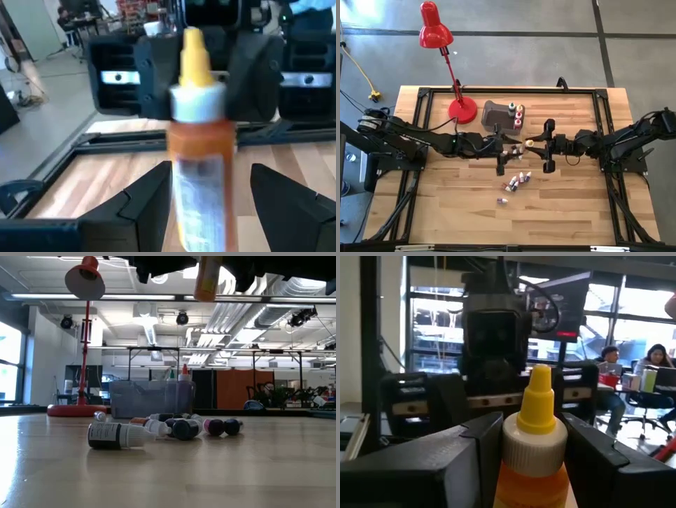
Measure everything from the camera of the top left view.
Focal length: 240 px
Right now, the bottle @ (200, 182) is 0.010 m from the gripper tips.
